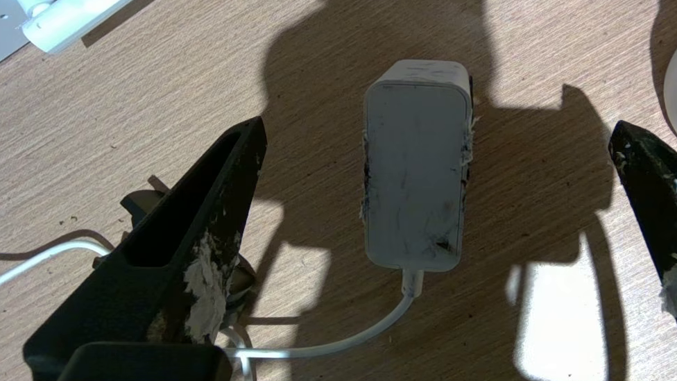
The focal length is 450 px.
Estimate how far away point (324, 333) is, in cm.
17.3
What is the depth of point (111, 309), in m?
0.063
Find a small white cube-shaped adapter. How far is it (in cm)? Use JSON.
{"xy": [417, 100], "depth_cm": 11.4}
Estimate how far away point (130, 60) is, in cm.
18.3
